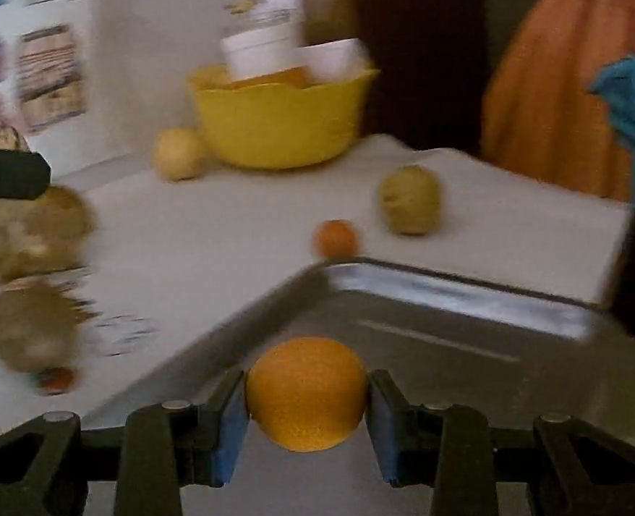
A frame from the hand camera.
(1) Which object, point (233, 491) or point (547, 154), has more distance to the camera? Answer in JSON.
Solution: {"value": "point (547, 154)"}
(2) Is it the case that point (118, 194) is closer to the camera than point (254, 326)? Answer in JSON.
Solution: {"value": false}
(3) distance camera point (352, 140)
(in mm) Answer in JSON.
Solution: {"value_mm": 584}
(4) What depth would a depth sensor at the camera report for point (610, 227) (mm)? Answer in JSON.
Solution: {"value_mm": 426}
(5) What's the depth of point (181, 88) in this frame (mm)? Answer in JSON.
Solution: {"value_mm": 607}
